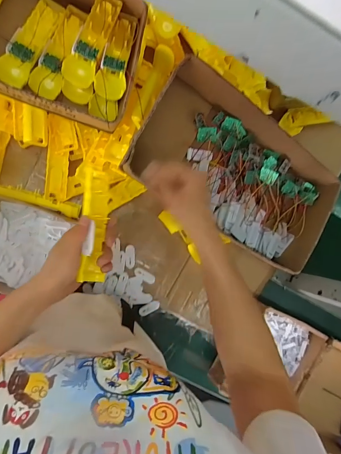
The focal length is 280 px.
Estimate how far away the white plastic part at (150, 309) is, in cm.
64.7
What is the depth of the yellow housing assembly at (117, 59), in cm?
48.8
